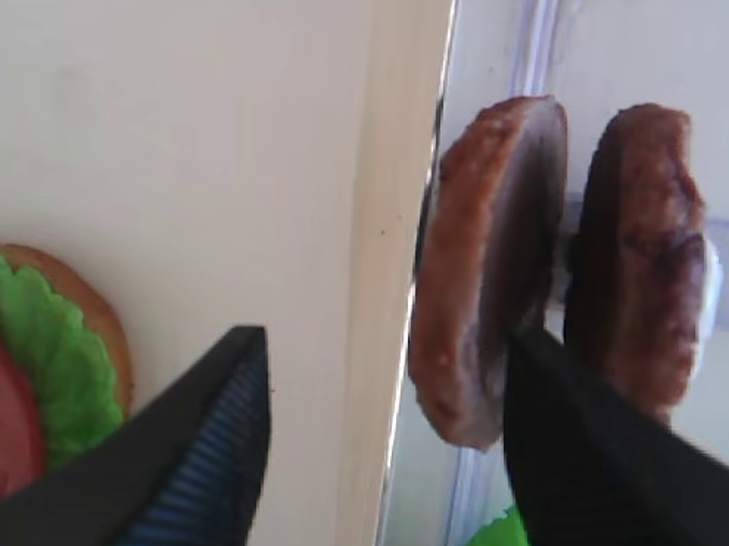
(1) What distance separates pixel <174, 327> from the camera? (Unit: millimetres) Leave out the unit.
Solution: 255
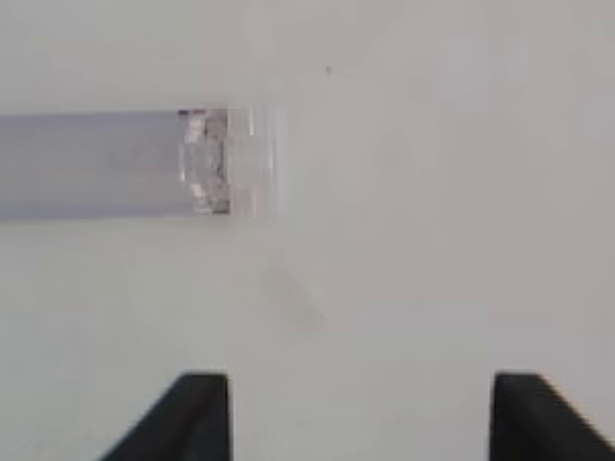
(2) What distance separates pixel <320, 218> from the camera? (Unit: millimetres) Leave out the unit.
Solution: 329
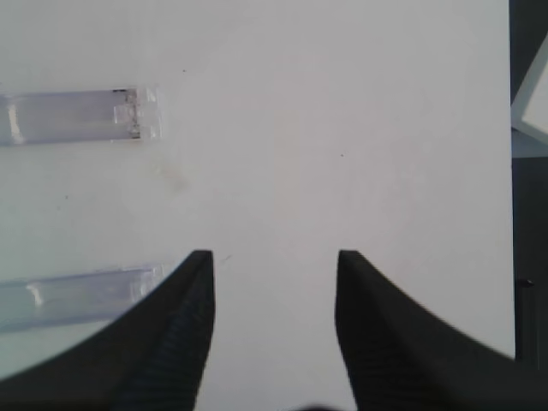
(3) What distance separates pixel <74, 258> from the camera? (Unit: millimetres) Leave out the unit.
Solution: 293
